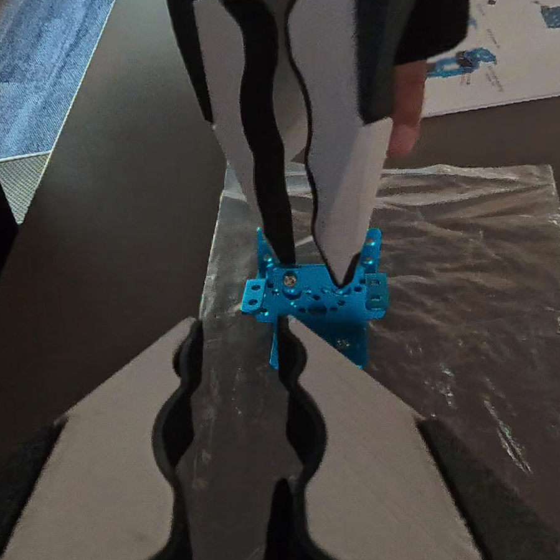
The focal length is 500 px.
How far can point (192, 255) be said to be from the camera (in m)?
0.271

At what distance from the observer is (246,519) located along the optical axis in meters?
0.184

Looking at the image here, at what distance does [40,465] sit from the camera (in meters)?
0.077

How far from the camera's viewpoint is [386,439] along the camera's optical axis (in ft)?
0.287

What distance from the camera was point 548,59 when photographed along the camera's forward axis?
35.2cm

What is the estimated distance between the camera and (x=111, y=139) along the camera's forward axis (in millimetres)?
335

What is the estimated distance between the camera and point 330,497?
0.074 m

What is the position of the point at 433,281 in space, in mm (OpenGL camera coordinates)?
(73, -5, -252)

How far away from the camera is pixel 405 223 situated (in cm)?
27.6

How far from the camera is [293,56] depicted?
172 millimetres
